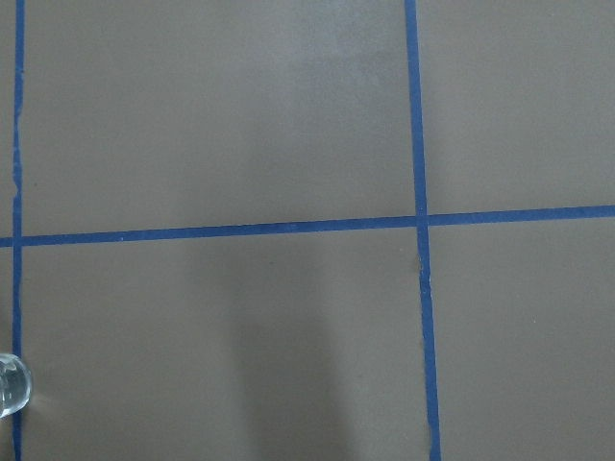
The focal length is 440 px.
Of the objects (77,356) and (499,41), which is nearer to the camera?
(499,41)

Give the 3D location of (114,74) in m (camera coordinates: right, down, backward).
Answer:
(-0.195, -0.155, -0.446)

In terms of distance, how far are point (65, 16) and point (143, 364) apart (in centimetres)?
36.2

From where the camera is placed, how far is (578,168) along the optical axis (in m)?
0.390

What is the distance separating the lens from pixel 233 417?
0.413 metres

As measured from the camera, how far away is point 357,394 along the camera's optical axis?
401 millimetres

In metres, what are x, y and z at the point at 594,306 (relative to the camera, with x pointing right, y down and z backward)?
(0.247, 0.067, -0.383)

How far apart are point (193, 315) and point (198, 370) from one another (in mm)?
51

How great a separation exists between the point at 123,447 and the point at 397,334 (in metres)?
0.281

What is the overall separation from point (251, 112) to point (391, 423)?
0.315 meters

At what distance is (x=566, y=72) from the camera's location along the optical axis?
0.396 m

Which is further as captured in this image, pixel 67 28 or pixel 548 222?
pixel 67 28

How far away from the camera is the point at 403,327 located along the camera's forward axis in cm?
40.0

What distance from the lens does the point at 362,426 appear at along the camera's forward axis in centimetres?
39.9

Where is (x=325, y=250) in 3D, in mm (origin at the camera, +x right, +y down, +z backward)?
(15, 20, -412)

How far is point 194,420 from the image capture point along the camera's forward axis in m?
0.417

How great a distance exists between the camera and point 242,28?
0.433 m

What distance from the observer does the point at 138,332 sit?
428 mm

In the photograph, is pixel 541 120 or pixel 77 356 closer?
pixel 541 120

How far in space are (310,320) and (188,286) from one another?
0.121 m

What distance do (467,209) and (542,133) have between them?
9.4 centimetres
